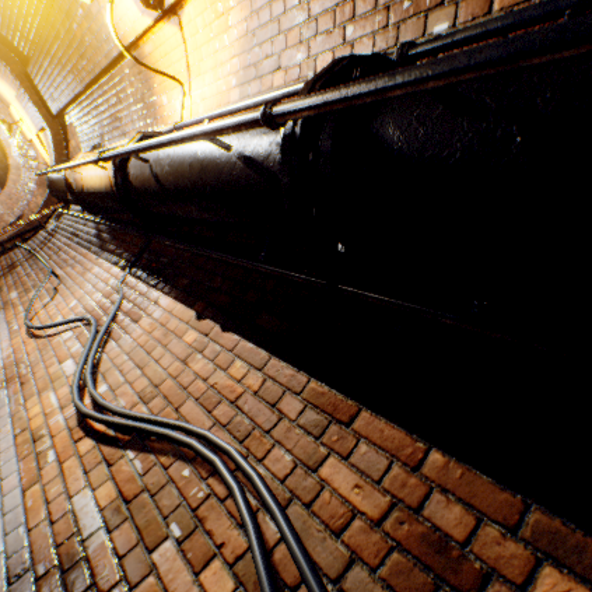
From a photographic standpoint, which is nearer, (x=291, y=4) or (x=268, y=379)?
(x=268, y=379)

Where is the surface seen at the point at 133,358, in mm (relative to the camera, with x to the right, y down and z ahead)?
(-984, 403, 2855)

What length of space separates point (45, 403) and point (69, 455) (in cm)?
77

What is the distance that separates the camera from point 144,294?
3575 mm

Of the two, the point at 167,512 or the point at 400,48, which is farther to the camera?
the point at 167,512

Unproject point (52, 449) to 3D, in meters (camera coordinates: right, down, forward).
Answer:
(-1.24, 0.81, 2.39)

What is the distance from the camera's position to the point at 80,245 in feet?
20.6

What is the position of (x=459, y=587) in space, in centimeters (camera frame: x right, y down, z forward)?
(38, 68, 96)

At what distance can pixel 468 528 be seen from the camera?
104 cm

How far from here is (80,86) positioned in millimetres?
6831

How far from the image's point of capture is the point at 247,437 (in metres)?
1.75

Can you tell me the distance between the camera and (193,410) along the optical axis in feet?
6.85

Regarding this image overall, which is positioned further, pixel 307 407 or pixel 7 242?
pixel 7 242

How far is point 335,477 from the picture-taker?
4.53 ft

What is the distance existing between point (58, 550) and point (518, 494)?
5.55 feet

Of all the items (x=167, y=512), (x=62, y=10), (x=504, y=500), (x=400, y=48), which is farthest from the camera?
(x=62, y=10)

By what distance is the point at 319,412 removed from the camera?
63.8 inches

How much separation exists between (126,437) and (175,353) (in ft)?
1.84

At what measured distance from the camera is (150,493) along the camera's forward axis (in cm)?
178

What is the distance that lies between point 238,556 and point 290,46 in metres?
2.62

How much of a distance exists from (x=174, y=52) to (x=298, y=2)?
6.50 ft

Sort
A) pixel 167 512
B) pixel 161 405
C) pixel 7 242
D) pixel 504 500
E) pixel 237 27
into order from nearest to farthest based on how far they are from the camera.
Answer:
pixel 504 500 < pixel 167 512 < pixel 161 405 < pixel 237 27 < pixel 7 242

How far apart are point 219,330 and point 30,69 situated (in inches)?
339
